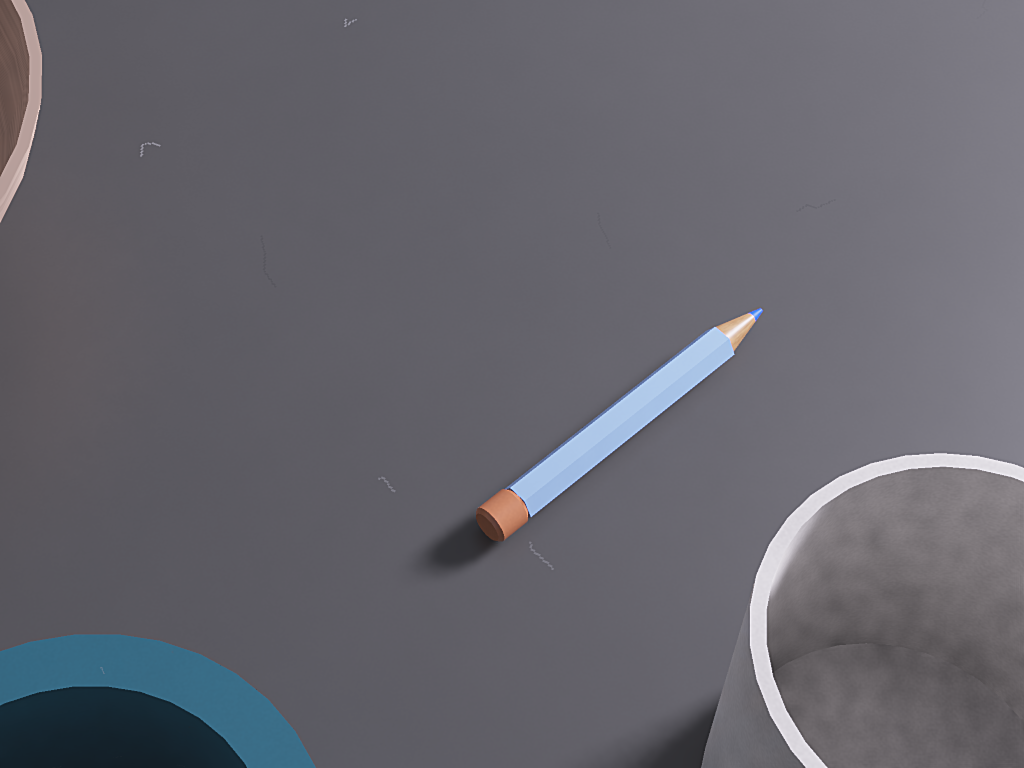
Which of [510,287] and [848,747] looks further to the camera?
[510,287]

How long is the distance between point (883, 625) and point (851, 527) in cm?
5.2

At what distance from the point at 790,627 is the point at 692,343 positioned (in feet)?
0.299

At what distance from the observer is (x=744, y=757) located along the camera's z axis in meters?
0.326

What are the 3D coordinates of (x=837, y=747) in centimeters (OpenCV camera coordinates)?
(7.2, 8.0, 38.1)

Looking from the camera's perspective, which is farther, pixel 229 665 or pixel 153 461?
pixel 153 461

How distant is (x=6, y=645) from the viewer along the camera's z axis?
39.4cm

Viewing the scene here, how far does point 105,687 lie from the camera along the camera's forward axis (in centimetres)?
33.8

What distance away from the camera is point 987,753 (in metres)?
0.381

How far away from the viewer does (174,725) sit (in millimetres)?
346

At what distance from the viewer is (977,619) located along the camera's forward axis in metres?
0.375

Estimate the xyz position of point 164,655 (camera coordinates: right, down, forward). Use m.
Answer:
(-0.068, 0.053, 0.341)

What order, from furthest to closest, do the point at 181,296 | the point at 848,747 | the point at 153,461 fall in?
the point at 181,296, the point at 153,461, the point at 848,747

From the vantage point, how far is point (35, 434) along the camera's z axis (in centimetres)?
42.7

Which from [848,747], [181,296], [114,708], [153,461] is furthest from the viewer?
[181,296]

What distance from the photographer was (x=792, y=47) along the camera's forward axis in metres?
0.509

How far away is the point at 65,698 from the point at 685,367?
17.3 centimetres

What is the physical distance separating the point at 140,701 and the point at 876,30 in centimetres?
30.1

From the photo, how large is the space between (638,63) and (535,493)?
155mm

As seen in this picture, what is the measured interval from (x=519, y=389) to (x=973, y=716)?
13.5 centimetres

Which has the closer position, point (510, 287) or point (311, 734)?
point (311, 734)

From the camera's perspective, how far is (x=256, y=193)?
47.2cm

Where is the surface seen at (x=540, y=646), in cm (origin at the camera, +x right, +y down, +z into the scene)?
(0.7, 6.0, 39.7)
